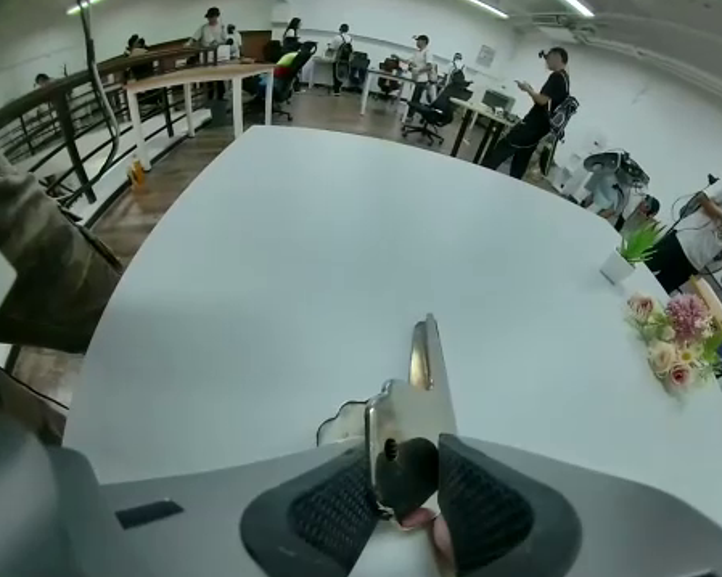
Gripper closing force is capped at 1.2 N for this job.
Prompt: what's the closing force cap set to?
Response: 1.2 N

Prompt: In terms of distance to the camera, which is greater: the white table at (296, 241) or the spot at (209, 311)?
Response: the white table at (296, 241)

Prompt: Find which of the spot at (344, 130) and the small green plant at (635, 245) lies farther from the camera.
Response: the spot at (344, 130)

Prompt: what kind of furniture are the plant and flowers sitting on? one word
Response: table

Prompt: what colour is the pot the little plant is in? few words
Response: white

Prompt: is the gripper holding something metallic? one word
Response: yes

